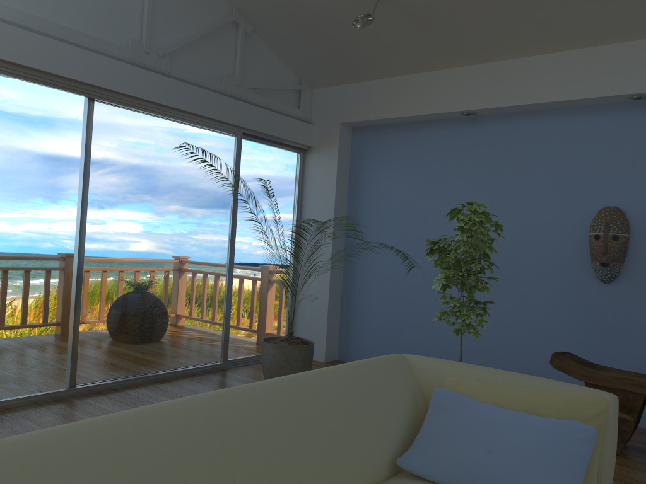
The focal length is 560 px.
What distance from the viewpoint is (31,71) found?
10.8ft

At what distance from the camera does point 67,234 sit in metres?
3.54

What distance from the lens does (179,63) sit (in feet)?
13.7

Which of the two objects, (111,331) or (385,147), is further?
(385,147)

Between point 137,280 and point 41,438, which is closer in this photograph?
point 41,438

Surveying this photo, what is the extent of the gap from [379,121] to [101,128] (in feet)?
7.72

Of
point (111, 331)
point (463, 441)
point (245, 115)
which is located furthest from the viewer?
point (245, 115)

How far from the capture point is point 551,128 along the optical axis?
4.17m

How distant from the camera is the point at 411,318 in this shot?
15.8ft

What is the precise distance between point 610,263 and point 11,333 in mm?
3843

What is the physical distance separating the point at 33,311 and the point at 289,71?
302 cm

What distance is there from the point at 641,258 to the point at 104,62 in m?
3.78

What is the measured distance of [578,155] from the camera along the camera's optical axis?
4.04 metres

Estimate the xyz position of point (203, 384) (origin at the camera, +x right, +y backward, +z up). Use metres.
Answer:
(-0.87, -4.09, -1.04)

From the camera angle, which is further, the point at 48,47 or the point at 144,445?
the point at 48,47

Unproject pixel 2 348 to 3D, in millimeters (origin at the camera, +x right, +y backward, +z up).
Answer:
(-1868, -3264, -624)

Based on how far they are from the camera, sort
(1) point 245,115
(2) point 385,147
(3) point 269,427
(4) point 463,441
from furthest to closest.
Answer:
1. (2) point 385,147
2. (1) point 245,115
3. (4) point 463,441
4. (3) point 269,427

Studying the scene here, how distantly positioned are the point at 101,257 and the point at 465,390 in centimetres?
267

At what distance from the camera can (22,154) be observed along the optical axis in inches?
130

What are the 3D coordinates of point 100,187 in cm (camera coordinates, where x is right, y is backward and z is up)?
(-147, -370, 36)

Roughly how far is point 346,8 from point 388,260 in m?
2.11

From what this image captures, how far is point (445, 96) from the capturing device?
14.7 feet

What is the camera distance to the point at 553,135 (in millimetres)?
4153
